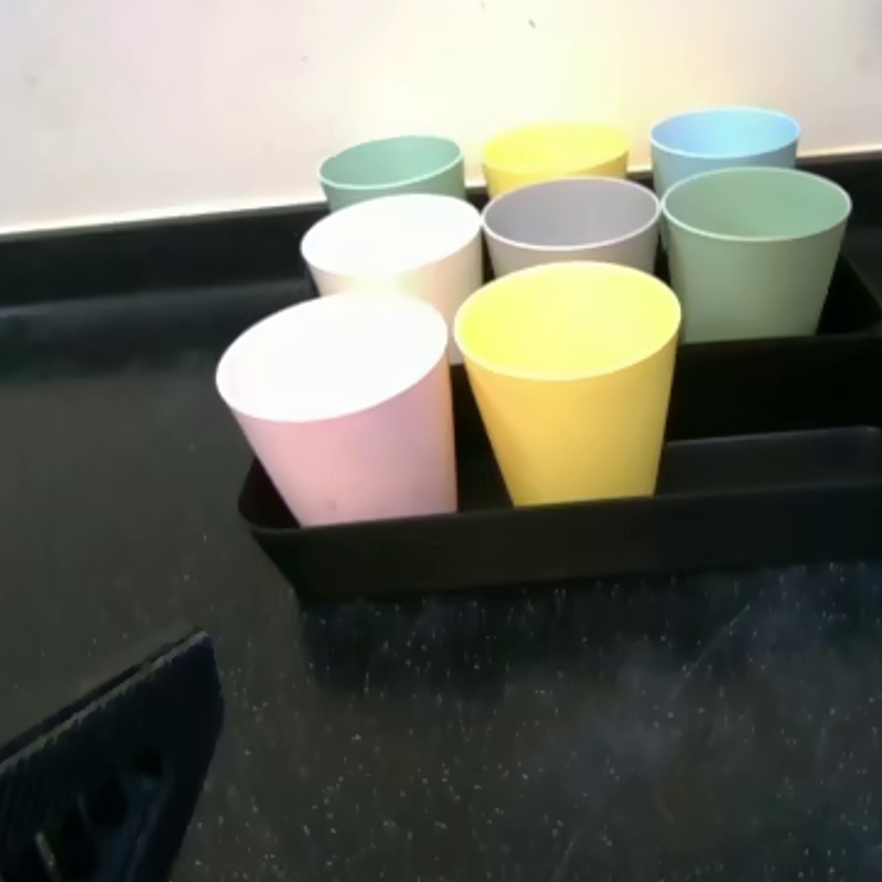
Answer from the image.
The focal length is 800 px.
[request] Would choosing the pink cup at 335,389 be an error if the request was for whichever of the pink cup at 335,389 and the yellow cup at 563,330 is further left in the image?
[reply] no
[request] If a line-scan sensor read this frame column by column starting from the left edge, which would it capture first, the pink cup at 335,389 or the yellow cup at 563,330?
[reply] the pink cup
